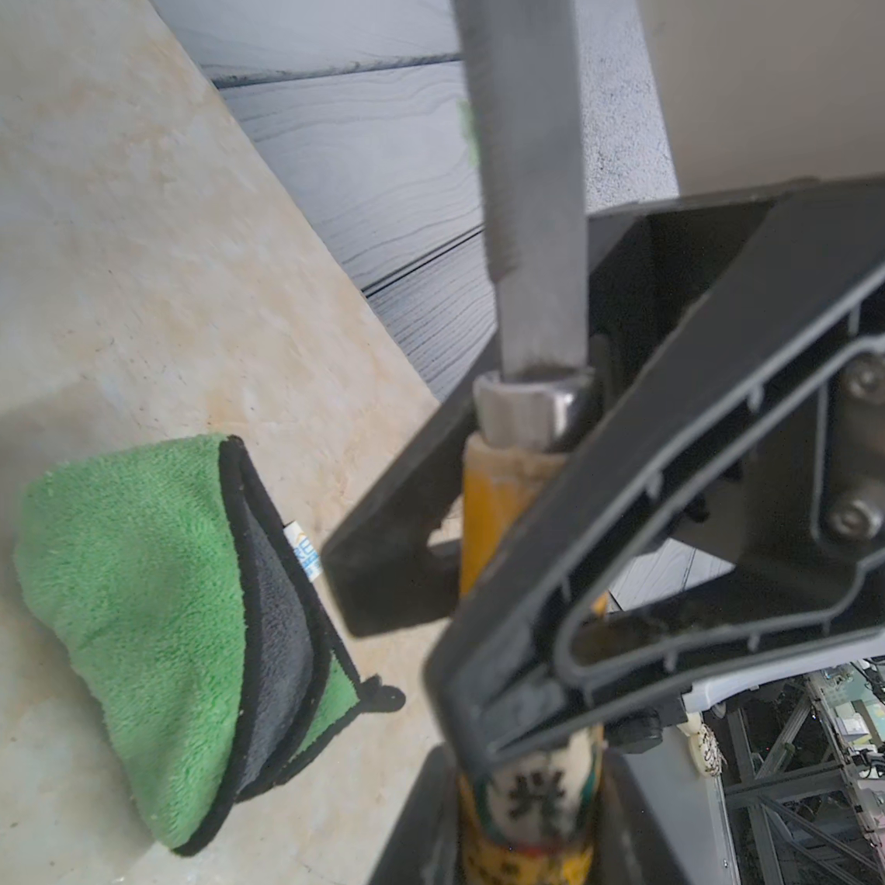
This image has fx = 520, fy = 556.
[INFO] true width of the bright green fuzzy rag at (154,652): 6.5 cm
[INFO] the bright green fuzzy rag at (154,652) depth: 18.8 cm
